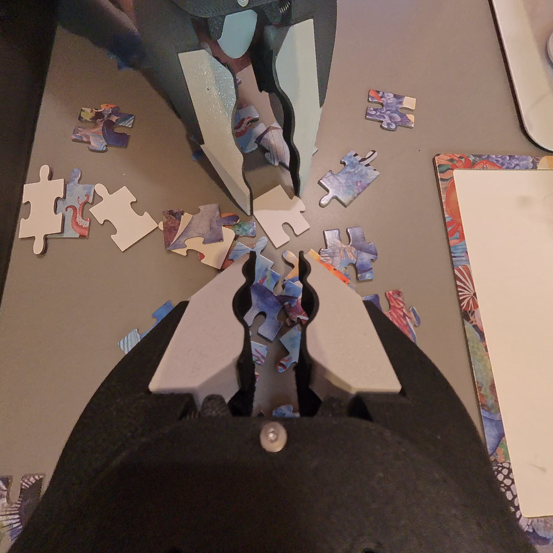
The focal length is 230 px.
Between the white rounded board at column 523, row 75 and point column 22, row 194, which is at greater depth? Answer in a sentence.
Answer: Between point column 22, row 194 and the white rounded board at column 523, row 75, the one that lies farther from the camera is the white rounded board at column 523, row 75.
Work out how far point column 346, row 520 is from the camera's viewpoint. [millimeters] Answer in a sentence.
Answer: From where the picture was taken, point column 346, row 520 is about 39 millimeters away.
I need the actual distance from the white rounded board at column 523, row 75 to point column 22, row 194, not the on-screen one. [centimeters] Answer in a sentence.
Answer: The white rounded board at column 523, row 75 and point column 22, row 194 sit about 48.4 centimeters from each other.
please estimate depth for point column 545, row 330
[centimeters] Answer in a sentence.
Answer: From the lens, point column 545, row 330 is about 18.8 centimeters away.
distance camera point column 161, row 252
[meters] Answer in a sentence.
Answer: From the lens, point column 161, row 252 is about 0.187 meters away.
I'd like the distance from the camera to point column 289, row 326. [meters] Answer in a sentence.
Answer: Point column 289, row 326 has a depth from the camera of 0.180 meters.
